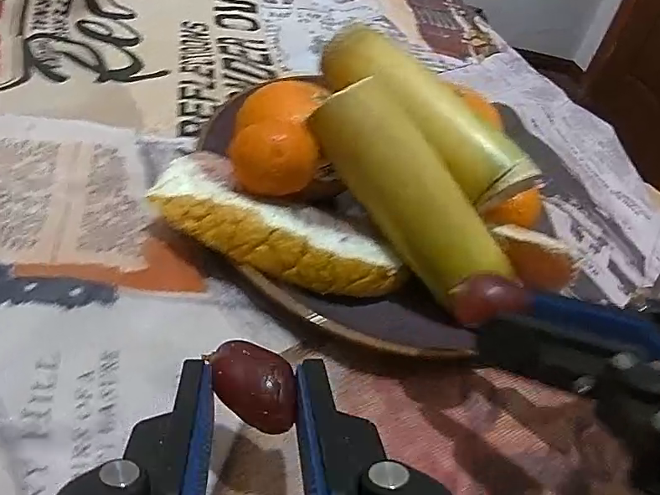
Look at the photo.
In top-left-origin pixel coordinates, would checking whether the y of the small orange at (277, 157) exceeds the y of the small dark fruit at (254, 380) return true? Answer in JSON.
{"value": "no"}
If a cord tied at the lens exactly reached the small orange at (277, 157), would it be too short for the small dark fruit at (254, 380)? Answer in JSON.
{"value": "no"}
